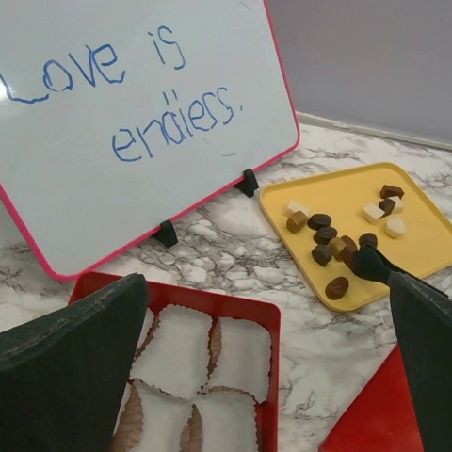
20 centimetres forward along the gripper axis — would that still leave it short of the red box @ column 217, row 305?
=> nope
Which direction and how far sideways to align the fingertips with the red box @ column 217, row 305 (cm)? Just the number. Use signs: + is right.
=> -6.4
